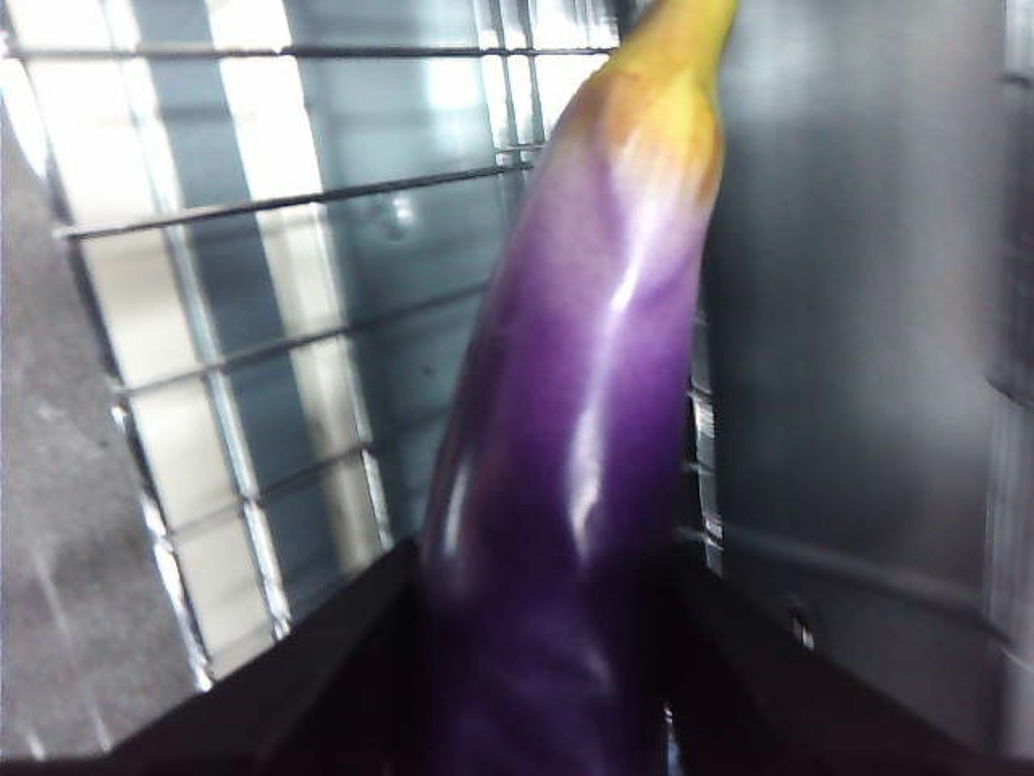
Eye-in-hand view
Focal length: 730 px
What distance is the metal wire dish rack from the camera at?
That's 20.1 centimeters.
